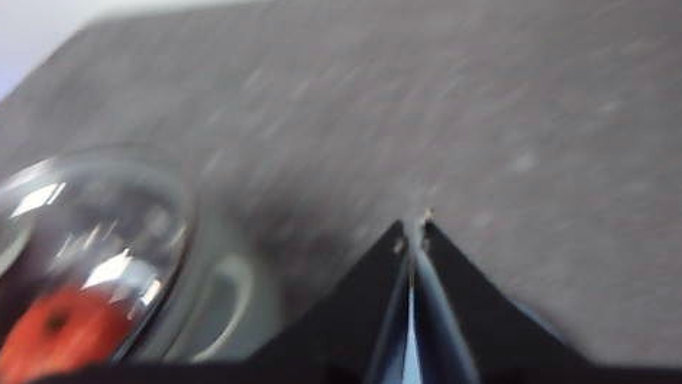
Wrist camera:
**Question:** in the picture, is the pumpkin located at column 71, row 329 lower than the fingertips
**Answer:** yes

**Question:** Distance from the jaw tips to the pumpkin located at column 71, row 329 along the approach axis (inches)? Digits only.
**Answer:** 7.9

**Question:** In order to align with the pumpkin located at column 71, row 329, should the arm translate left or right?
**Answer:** left

